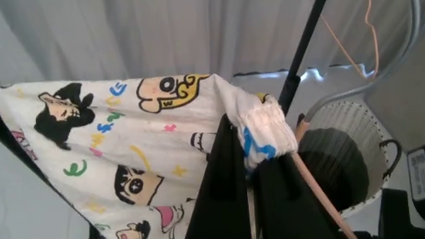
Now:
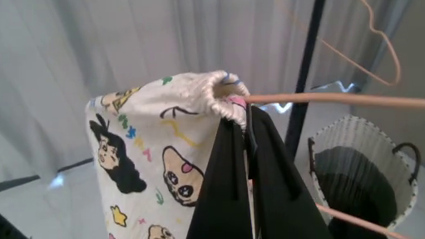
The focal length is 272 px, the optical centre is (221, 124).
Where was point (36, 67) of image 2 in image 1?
out of view
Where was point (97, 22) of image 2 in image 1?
out of view
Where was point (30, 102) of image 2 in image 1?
[52, 22]
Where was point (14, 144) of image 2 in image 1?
[35, 59]
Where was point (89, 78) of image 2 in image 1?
[110, 10]
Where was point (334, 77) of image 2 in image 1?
[359, 59]
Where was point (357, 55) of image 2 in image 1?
[388, 40]
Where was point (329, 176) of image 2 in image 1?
[318, 154]
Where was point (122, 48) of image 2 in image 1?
out of view
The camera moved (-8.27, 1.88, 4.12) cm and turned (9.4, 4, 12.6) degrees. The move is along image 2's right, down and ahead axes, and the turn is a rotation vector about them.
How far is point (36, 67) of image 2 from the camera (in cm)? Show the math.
Same point in image 1: out of view, so can't triangulate
Estimated depth ≈ 107.7 cm
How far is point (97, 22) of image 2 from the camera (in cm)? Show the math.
Same point in image 1: out of view, so can't triangulate
Estimated depth ≈ 107.2 cm
